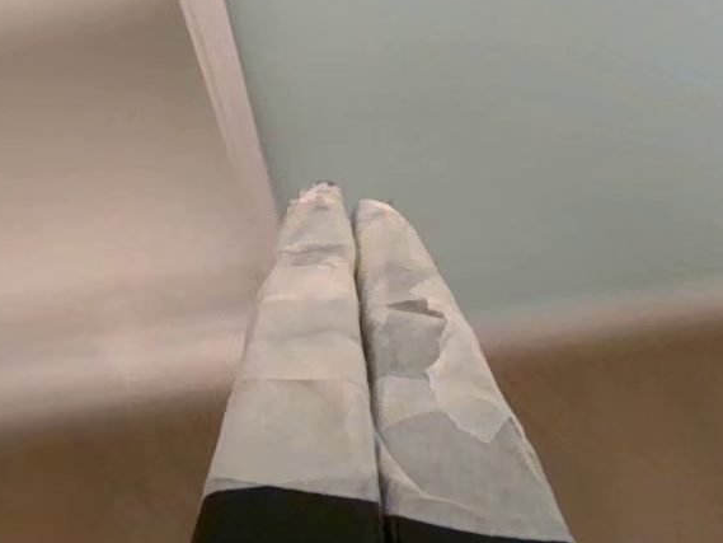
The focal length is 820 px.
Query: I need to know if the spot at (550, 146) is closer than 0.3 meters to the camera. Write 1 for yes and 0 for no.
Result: 0
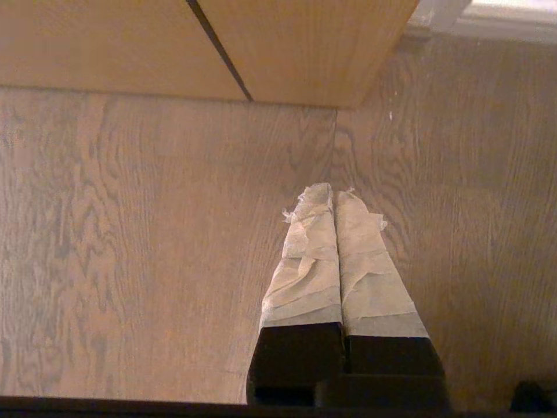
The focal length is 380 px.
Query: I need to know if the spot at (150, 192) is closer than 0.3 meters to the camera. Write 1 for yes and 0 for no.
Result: 0
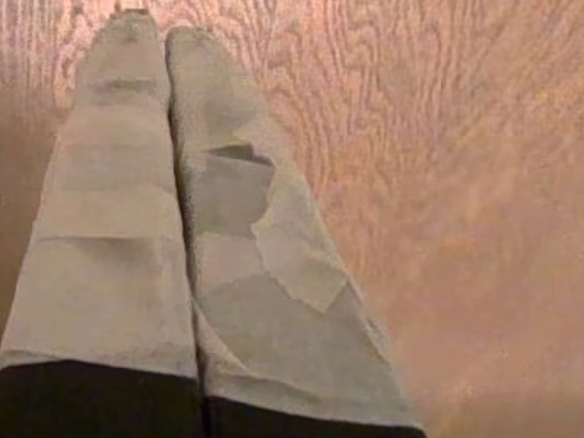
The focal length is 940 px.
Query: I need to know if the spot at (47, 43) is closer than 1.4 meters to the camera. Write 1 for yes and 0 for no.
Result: 1
